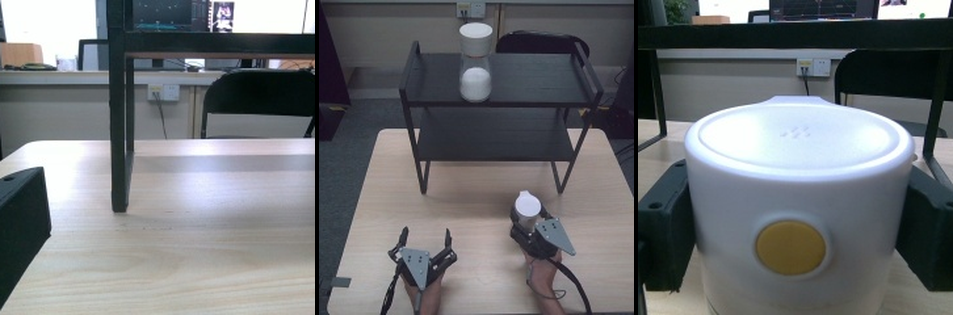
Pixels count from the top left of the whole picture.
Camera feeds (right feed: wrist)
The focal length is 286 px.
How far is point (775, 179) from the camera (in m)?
0.061
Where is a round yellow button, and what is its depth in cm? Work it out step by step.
Pixel: (790, 247)
Opposite edges: (755, 248), (824, 248)
Span in pixels = 824 - 755 = 69 px
Real span ≈ 1.6 cm
Depth = focal length · real span / span in pixels = 286 · 1.6 / 69 = 6.6 cm
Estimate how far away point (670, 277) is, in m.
0.075
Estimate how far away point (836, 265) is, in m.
0.069
